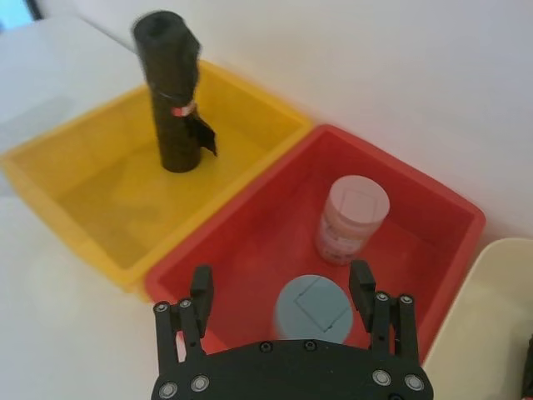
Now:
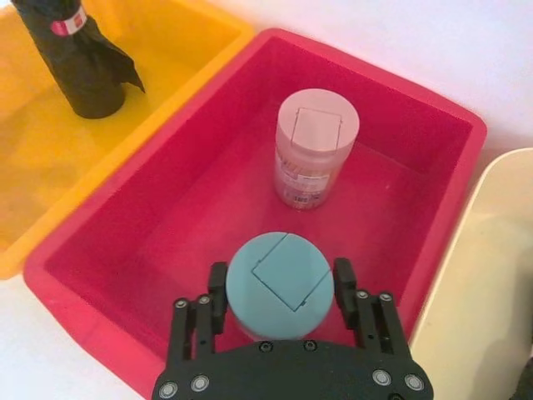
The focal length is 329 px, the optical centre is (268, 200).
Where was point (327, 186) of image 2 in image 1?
[359, 249]
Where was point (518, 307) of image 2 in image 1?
[511, 370]
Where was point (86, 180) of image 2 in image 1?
[188, 223]
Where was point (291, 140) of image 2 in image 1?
[339, 212]
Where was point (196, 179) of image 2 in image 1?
[254, 230]
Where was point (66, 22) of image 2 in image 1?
[182, 108]
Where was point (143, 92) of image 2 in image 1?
[215, 156]
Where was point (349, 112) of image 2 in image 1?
[382, 196]
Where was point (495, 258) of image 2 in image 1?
[492, 325]
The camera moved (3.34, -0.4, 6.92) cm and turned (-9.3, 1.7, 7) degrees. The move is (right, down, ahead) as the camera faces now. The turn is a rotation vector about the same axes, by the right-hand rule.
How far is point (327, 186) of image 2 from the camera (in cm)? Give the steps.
In image 1: (359, 249)
Lens distortion: small
Corrected for the turn = (359, 249) rotated by (9.3, -1.7, -7) degrees = (350, 185)
Shift in x = 350 - 327 = 23 px
Pixels from centre = 350 - 268 = 82 px
Depth = (focal length · move right - pixels from centre · move ahead) / shift = (329 · 3.34 - 82 · 6.92) / 23 = (1098.86 - 567.44) / 23 = 531.42 / 23 = 23.1 cm
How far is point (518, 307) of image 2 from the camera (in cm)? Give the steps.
In image 1: (511, 370)
Lens distortion: small
Corrected for the turn = (511, 370) rotated by (9.3, -1.7, -7) degrees = (497, 277)
Shift in y = 277 - 307 = -30 px
Pixels from centre = 277 - 200 = 77 px
Depth = (focal length · move down - pixels from centre · move ahead) / shift = (329 · (-0.4) - 77 · 6.92) / (-30) = (-131.6 - 532.84) / (-30) = -664.44 / (-30) = 22.1 cm
